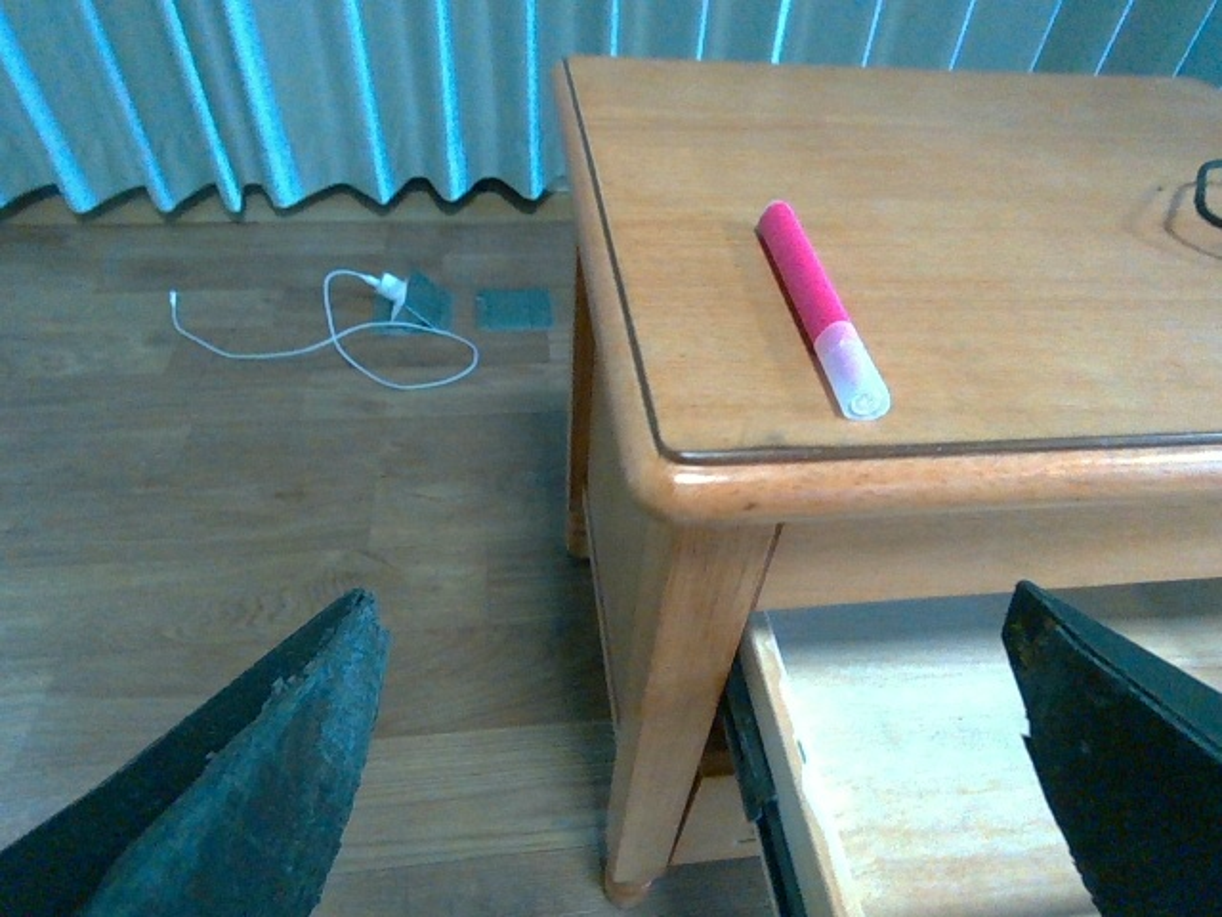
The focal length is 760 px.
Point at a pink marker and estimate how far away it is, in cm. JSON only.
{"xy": [863, 396], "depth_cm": 26.1}
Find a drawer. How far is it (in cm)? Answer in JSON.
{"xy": [905, 810], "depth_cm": 36.3}
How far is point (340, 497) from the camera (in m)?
0.950
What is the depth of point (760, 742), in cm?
33.9
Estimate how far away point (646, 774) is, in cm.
41.3
